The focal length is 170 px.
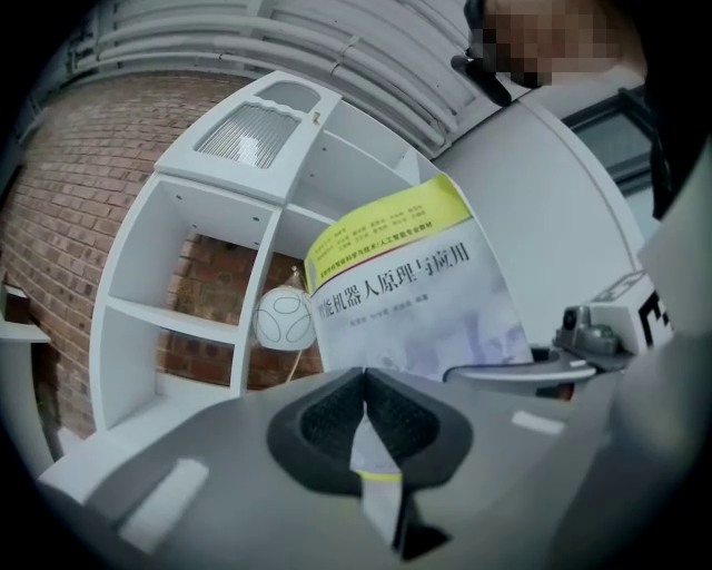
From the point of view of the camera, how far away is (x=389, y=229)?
12.7cm

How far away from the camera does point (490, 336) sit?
0.099 meters

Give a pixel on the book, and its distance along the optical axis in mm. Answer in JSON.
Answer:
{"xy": [405, 284], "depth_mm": 120}

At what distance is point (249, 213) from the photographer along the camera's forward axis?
0.289m

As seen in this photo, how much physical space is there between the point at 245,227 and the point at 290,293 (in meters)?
0.215

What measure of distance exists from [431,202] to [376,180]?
54.3cm

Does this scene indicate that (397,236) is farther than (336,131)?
No

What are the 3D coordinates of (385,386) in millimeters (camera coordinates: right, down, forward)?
(14, 57, 84)

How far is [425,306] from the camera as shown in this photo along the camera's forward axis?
0.116 meters

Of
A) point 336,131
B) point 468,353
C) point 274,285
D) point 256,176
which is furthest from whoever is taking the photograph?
point 336,131

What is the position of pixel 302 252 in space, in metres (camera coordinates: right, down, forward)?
(-0.178, -0.101, 0.490)

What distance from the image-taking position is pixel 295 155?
0.306 m

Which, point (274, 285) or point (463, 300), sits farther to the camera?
point (274, 285)

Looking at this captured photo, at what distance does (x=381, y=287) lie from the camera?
0.404 ft

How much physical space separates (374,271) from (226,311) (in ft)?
1.789

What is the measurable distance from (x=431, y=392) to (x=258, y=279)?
0.280 metres

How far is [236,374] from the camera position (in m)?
0.207

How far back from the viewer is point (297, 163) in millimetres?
305
